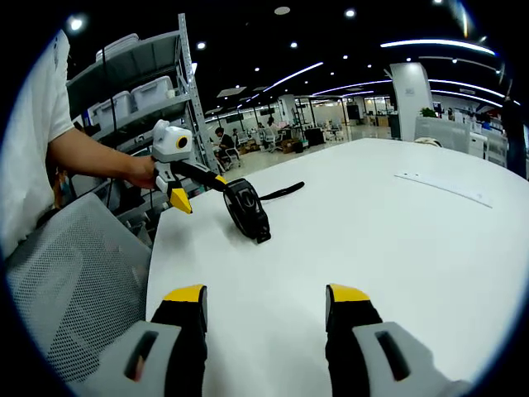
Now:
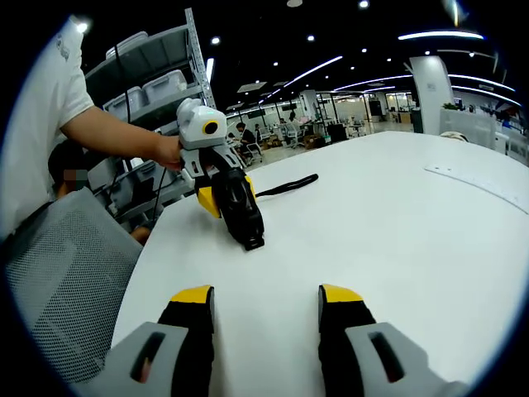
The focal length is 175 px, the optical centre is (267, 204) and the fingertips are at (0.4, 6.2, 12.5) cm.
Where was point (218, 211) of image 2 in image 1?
[232, 214]
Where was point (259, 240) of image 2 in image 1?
[267, 234]
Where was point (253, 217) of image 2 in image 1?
[261, 218]
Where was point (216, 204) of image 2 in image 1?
[229, 208]
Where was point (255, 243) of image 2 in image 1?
[263, 239]
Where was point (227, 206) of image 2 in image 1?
[242, 209]
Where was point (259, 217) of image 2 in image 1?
[265, 218]
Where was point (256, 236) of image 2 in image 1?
[264, 231]
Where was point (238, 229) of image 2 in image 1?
[249, 228]
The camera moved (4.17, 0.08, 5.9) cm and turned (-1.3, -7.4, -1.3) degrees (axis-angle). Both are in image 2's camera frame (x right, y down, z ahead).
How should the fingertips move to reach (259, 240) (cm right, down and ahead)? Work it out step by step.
In image 1: (267, 234)
Lens distortion: small
Without the rotation = (267, 234) rotated by (1.3, 7.4, 1.3) degrees = (289, 230)
Disparity in x = 289 - 259 = 30 px
Pixels from centre = 289 - 267 = 22 px
Depth = (focal length * move right - pixels from centre * move ahead) / disparity = (175 * 4.17 - 22 * 5.9) / 30 = (729.75 - 129.8) / 30 = 599.95 / 30 = 20.0 cm
Right of the camera = (x - centre x) * depth / focal length = (259 - 267) * 20.0 / 175 = -0.9 cm
Down from the camera = (y - centre y) * depth / focal length = (240 - 204) * 20.0 / 175 = 4.1 cm
Offset = (right, down, depth) - fingertips = (-0.9, 4.1, 20.0) - (0.4, 6.2, 12.5) = (-1.3, -2.1, 7.5) cm
Between the fingers? no
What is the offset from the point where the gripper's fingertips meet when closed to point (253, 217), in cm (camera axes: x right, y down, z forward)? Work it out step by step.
In image 1: (261, 218)
Lens distortion: small
Without the rotation = (261, 218) rotated by (1.3, 7.4, 1.3) degrees = (283, 214)
Disparity in x = 283 - 253 = 30 px
Pixels from centre = 283 - 267 = 16 px
Depth = (focal length * move right - pixels from centre * move ahead) / disparity = (175 * 4.17 - 16 * 5.9) / 30 = (729.75 - 94.4) / 30 = 635.35 / 30 = 21.2 cm
Right of the camera = (x - centre x) * depth / focal length = (253 - 267) * 21.2 / 175 = -1.7 cm
Down from the camera = (y - centre y) * depth / focal length = (217 - 204) * 21.2 / 175 = 1.6 cm
Offset = (right, down, depth) - fingertips = (-1.7, 1.6, 21.2) - (0.4, 6.2, 12.5) = (-2.1, -4.6, 8.7) cm
Between the fingers? no
